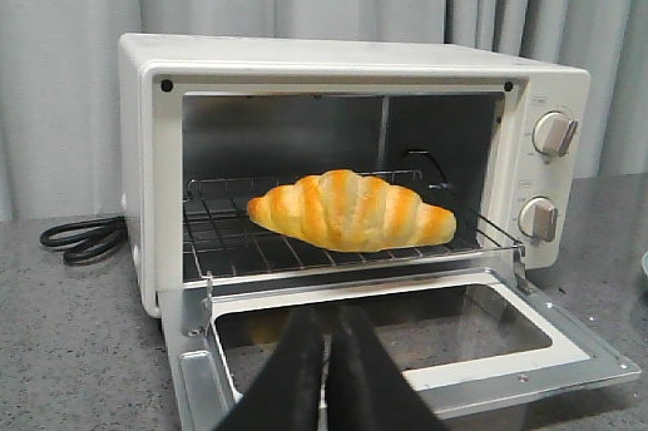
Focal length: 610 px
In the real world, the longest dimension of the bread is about 5.6 in.
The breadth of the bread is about 2.2 in.
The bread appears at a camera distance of 17.2 in.
